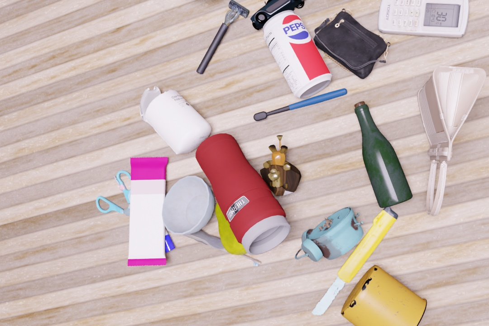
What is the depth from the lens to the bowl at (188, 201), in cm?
73.4
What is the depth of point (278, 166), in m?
0.67
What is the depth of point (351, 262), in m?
0.69
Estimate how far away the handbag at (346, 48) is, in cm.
68.3
